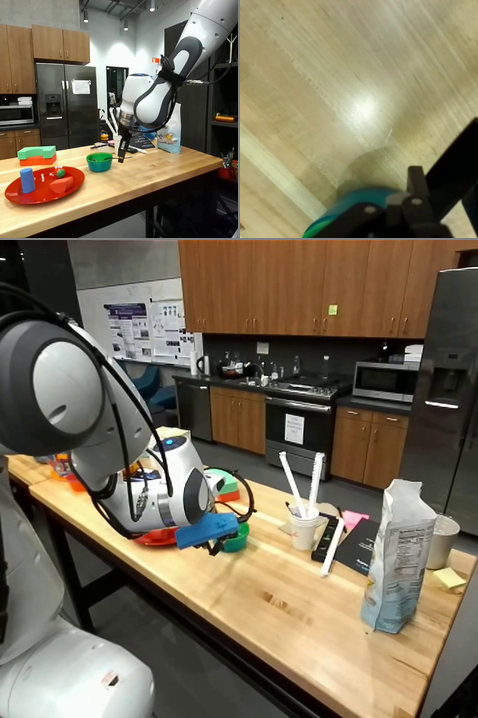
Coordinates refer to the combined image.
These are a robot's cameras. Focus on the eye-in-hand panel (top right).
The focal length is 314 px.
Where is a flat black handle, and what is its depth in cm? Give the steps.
Location: (474, 144)
Opposite edges: (442, 153), (475, 181)
Span in pixels = √((475 − 442)² + (181 − 153)²) = 43 px
Real span ≈ 2.0 cm
Depth = focal length × real span ÷ span in pixels = 314 × 2.0 ÷ 43 = 14.6 cm
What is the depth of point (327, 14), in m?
0.199
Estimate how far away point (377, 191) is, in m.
0.261
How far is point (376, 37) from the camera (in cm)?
19.9
